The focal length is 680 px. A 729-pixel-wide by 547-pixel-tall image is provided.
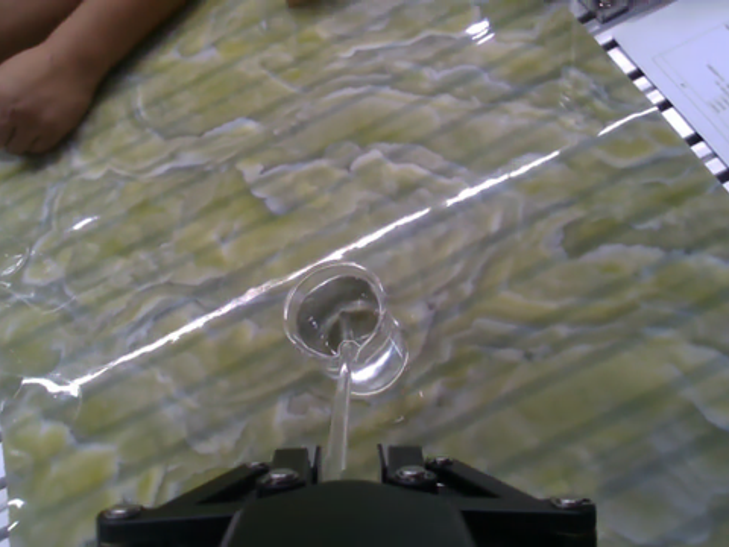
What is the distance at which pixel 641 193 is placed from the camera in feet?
1.727

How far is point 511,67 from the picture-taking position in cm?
61.3

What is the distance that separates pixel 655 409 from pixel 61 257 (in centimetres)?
52.2

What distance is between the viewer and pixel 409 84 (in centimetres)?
63.3

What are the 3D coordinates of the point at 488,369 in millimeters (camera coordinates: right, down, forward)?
(89, 69, 494)

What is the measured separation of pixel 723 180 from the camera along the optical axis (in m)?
0.516

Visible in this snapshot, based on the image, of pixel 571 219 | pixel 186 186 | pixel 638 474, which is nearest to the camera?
pixel 638 474

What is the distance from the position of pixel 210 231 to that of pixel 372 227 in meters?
0.151

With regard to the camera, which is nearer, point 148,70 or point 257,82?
point 257,82

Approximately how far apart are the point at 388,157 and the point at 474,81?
10.6 centimetres

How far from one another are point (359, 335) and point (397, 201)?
12.4 cm

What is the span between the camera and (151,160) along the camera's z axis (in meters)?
0.672

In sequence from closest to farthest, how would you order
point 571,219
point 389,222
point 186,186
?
1. point 571,219
2. point 389,222
3. point 186,186

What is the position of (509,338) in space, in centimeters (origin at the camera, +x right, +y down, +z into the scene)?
(10.6, 4.7, 50.1)

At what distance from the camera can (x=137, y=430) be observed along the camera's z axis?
543 mm

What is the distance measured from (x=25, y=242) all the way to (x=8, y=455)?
0.208 metres

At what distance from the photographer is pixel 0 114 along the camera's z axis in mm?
670

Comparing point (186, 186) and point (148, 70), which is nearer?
point (186, 186)

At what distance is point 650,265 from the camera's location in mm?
499

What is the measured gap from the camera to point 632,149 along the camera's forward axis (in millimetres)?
545

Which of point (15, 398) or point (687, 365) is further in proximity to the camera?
point (15, 398)

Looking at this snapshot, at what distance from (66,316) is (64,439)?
113mm

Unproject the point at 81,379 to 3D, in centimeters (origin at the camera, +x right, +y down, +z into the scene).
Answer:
(-23.8, 8.9, 57.8)
